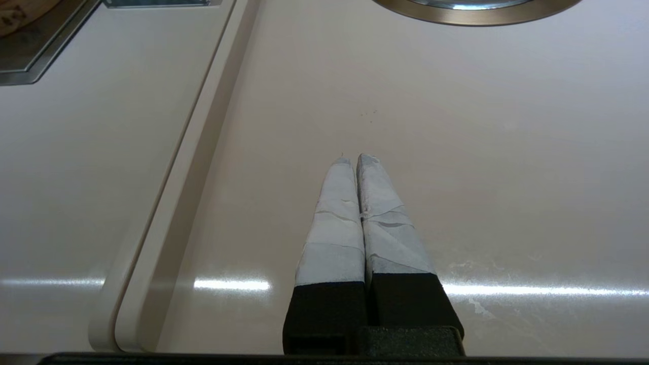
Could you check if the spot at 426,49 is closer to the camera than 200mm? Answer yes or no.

No.

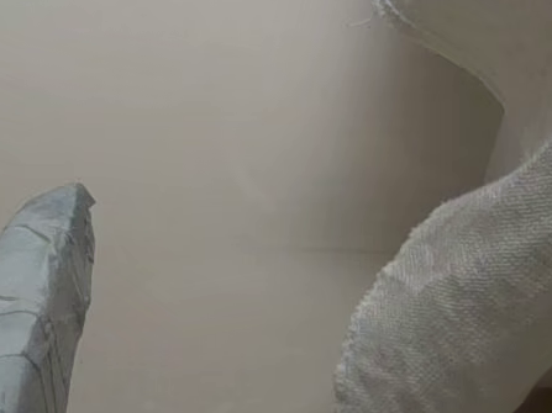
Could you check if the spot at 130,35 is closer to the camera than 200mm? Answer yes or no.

No.

